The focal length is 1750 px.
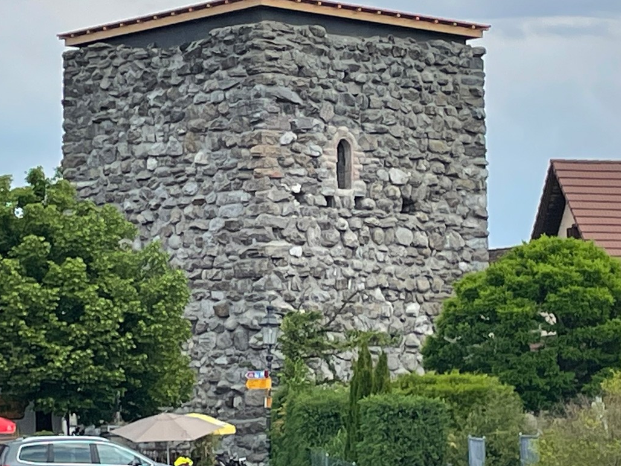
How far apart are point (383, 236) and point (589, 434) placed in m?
25.5

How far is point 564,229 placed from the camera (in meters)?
54.5

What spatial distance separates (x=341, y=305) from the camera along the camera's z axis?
153 ft

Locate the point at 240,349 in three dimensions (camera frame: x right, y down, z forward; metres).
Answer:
(-1.84, 3.03, 45.72)

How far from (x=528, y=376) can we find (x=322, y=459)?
1063 cm

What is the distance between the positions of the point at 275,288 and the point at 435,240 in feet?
21.2

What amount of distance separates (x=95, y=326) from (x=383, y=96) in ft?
37.2

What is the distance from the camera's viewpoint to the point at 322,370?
4568cm

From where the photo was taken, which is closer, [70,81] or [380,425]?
[380,425]

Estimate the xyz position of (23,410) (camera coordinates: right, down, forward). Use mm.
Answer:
(-7162, 4426, 43621)

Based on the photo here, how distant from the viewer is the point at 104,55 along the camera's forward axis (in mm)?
49263

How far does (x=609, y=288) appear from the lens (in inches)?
1653

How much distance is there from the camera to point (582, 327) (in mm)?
41646

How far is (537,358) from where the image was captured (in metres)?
41.1

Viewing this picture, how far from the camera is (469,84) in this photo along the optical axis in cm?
5026

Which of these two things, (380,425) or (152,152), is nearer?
(380,425)

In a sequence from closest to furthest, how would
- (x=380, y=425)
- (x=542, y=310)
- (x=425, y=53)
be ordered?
(x=380, y=425), (x=542, y=310), (x=425, y=53)

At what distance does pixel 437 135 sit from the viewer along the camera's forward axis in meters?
49.8

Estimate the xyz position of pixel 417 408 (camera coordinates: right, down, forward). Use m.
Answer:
(1.69, 2.80, 28.01)

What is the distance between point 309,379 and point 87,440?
21.6 ft

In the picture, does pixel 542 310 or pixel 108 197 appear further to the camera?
pixel 108 197

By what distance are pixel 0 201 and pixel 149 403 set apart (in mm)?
6358

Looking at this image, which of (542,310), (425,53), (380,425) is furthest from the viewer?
(425,53)
